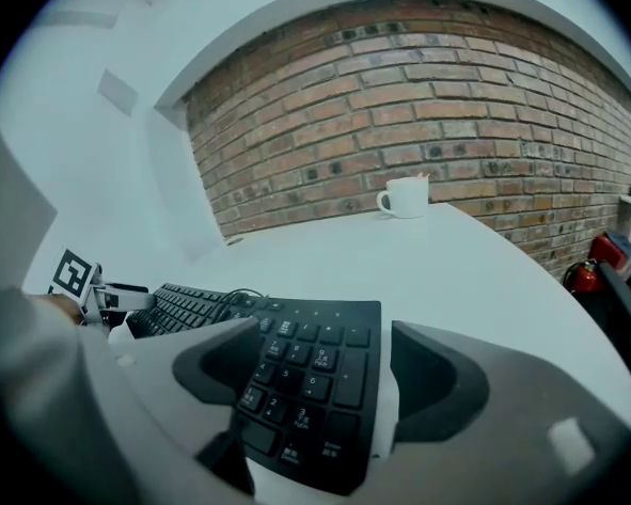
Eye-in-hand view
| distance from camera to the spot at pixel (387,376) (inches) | 3 |
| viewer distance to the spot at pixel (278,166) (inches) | 19 |
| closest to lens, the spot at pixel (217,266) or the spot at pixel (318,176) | spot at pixel (217,266) |
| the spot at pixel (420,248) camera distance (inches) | 8 |
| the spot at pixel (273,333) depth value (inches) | 5 |
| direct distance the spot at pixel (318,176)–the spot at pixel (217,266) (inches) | 15 |
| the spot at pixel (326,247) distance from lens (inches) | 12 |
